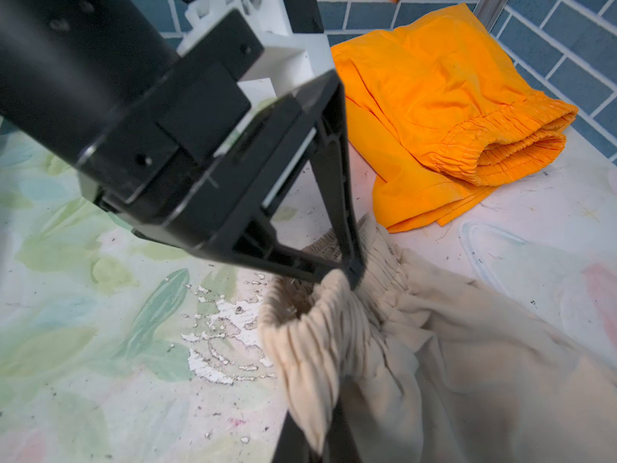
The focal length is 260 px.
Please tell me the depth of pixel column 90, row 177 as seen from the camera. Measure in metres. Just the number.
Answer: 0.069
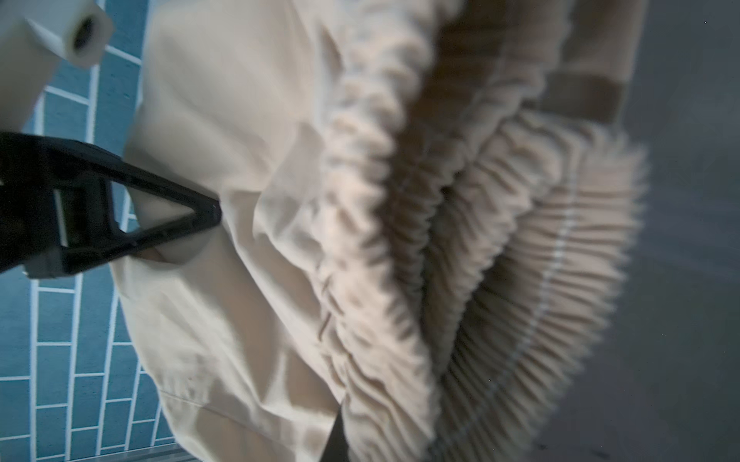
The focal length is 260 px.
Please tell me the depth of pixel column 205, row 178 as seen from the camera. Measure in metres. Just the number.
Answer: 0.149
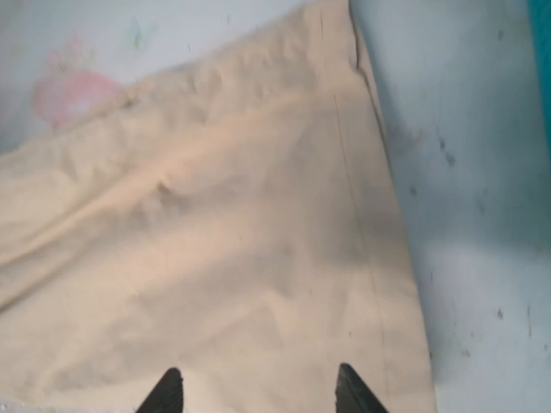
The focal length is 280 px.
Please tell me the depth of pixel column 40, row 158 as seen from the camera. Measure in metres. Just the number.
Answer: 0.260
